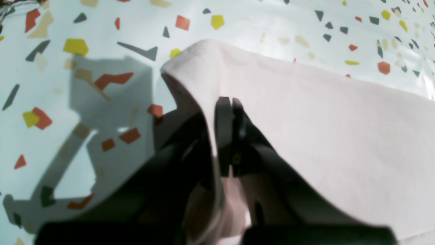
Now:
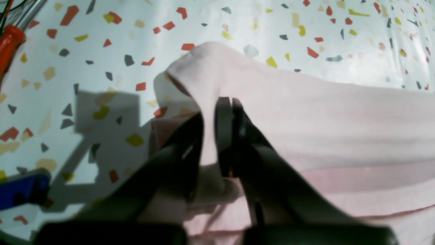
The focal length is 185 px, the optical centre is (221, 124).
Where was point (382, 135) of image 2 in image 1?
out of view
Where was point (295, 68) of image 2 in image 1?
hidden
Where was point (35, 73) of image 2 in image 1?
out of view
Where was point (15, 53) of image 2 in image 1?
out of view
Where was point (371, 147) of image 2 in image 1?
out of view
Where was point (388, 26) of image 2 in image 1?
out of view
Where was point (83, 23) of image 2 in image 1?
out of view
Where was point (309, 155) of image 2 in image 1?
out of view
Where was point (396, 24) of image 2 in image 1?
out of view
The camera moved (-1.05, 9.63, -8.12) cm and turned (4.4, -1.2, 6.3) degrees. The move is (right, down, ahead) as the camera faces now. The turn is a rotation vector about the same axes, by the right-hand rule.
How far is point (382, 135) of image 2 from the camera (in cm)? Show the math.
Match in image 1: out of view, so can't triangulate
Depth by eye ≈ 17.4 cm
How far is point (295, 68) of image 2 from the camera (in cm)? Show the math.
Match in image 1: hidden, so can't triangulate
Depth by eye ≈ 17.6 cm
